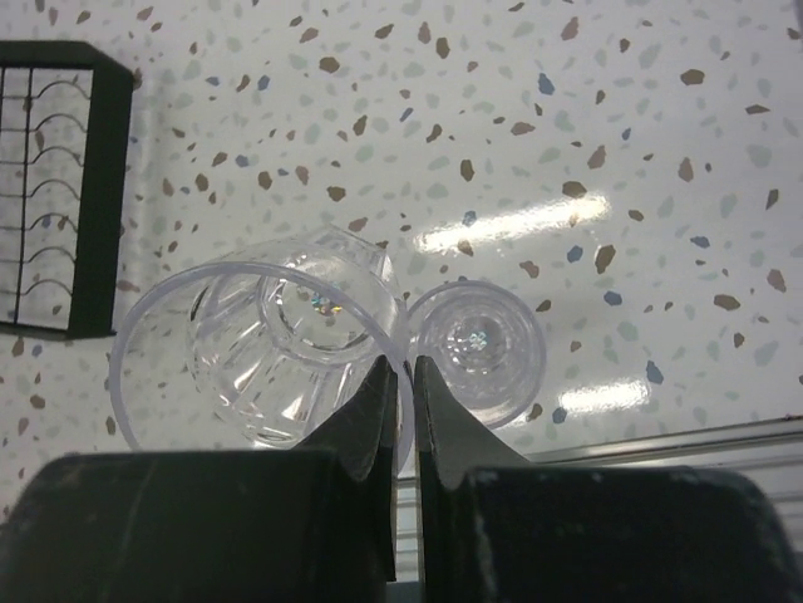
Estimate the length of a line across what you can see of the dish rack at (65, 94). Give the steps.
Real size ≈ 28.5 cm
Edges: (67, 42), (67, 338)
Size in the image = 338 - 42 = 296 px
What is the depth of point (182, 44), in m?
0.515
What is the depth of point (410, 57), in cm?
46.9
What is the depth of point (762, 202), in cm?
41.2
